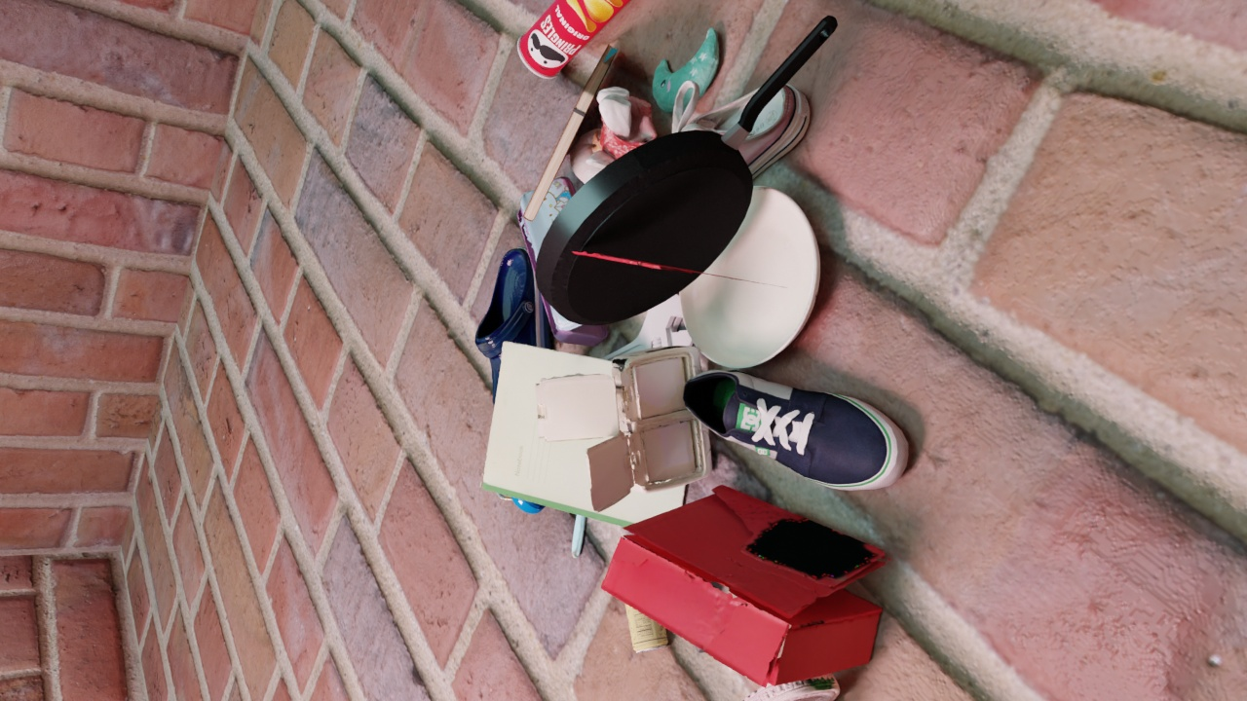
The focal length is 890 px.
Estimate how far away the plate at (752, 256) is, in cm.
89.8
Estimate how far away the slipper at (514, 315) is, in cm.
119.3
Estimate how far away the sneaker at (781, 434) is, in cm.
82.4
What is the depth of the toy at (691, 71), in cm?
101.2
